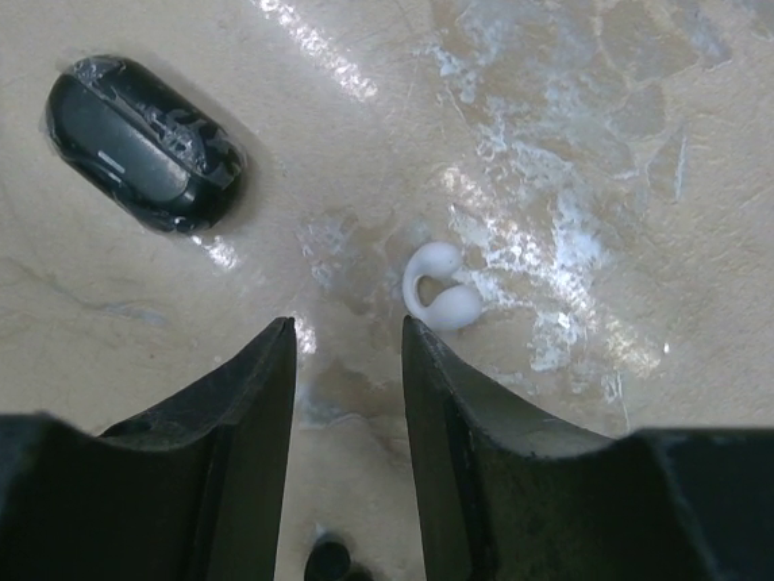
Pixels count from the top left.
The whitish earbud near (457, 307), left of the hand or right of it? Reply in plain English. The answer is right.
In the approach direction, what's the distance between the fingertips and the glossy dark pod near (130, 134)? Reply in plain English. Roughly 4.7 cm.
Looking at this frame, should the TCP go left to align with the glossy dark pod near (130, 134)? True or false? True.
